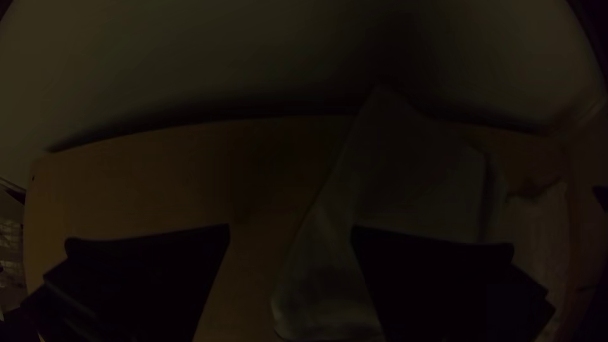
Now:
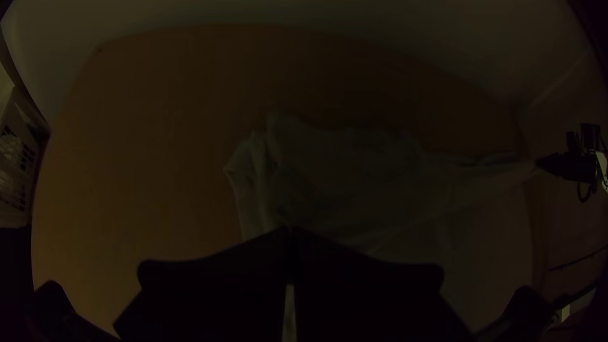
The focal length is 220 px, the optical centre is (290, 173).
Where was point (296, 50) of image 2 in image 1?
[315, 176]
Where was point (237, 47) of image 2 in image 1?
[192, 183]
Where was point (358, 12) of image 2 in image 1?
[434, 57]
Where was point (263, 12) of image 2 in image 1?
[236, 76]
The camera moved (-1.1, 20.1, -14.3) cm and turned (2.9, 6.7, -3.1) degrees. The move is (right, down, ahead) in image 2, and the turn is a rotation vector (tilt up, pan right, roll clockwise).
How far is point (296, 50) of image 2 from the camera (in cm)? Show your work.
Match in image 1: (315, 176)
Lens distortion: too large to triangulate
Depth ~ 30.2 cm
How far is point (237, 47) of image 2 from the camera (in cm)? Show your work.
Match in image 1: (192, 183)
Lens distortion: too large to triangulate
Depth ~ 28.5 cm
